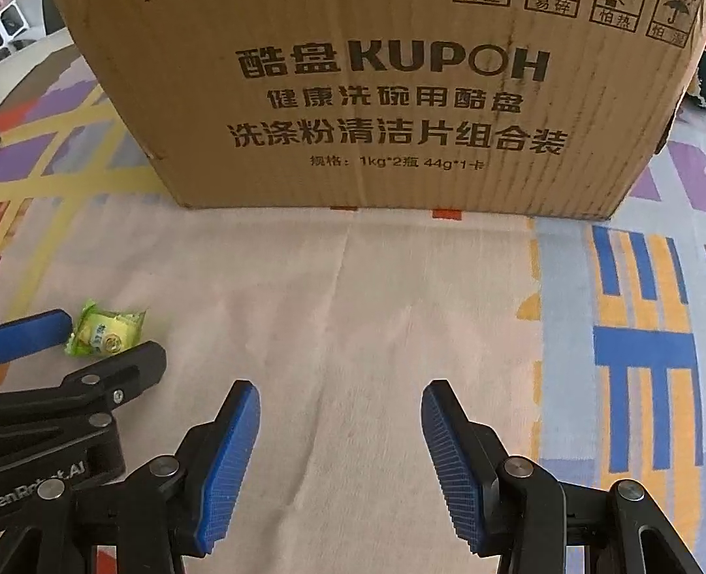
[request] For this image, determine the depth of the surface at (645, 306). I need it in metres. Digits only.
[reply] 0.151
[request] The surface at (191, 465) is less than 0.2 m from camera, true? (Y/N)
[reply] Y
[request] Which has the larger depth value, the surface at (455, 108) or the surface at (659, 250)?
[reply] surface at (659, 250)
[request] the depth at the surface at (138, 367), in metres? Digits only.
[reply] 0.139
